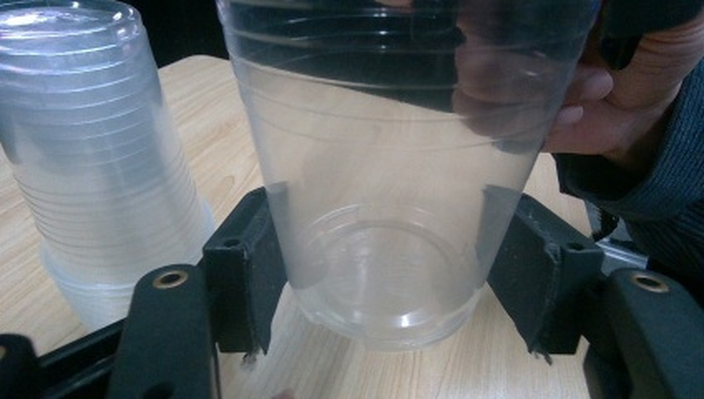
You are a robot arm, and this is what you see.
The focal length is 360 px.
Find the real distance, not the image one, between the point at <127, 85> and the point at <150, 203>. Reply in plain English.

Between the point at <127, 85> and the point at <150, 203>, the distance is 45 mm.

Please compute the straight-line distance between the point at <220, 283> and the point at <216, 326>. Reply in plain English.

Measured point to point, the point at <220, 283> and the point at <216, 326> are 9 mm apart.

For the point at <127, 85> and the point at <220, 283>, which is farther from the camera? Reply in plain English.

Of the pair the point at <127, 85> and the point at <220, 283>, the one farther out is the point at <127, 85>.

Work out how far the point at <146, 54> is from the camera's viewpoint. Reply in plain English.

The point at <146, 54> lies at roughly 125 mm from the camera.

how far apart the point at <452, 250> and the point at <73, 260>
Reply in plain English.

In the real scene, the point at <452, 250> and the point at <73, 260> are separated by 146 mm, point to point.

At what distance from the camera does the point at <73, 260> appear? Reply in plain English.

The distance from the camera to the point at <73, 260> comes out to 140 mm.

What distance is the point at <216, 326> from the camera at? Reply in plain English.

The point at <216, 326> is at a depth of 75 mm.

